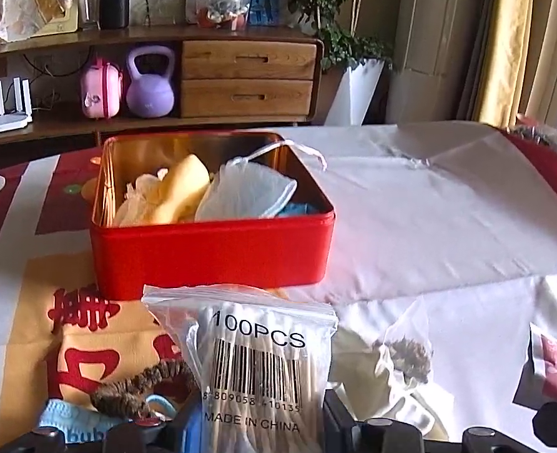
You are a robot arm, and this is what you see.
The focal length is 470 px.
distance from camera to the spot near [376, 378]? 24.8 cm
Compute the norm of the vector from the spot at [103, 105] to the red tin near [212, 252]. 141.2 cm
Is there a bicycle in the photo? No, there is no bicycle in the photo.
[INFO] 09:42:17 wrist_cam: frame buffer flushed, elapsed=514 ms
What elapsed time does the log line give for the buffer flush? 514 ms
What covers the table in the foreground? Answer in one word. Tablecloth
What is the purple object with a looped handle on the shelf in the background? It is a kettlebell.
